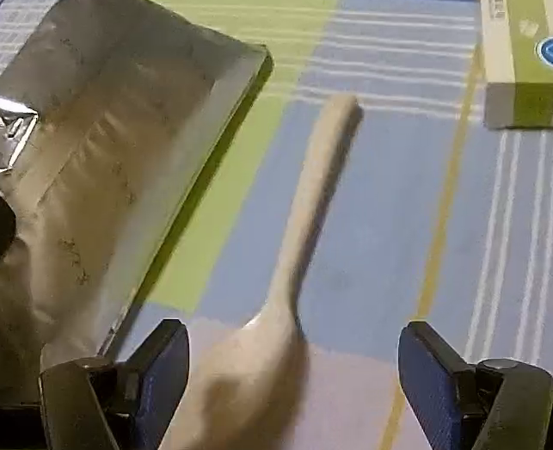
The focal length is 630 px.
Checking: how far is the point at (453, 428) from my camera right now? approximately 9.9 cm
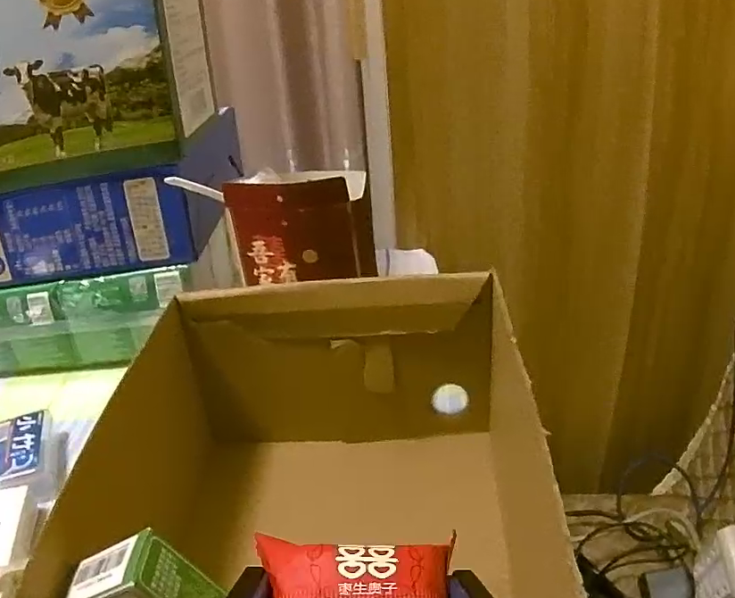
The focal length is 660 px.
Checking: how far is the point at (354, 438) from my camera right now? approximately 47.8 cm
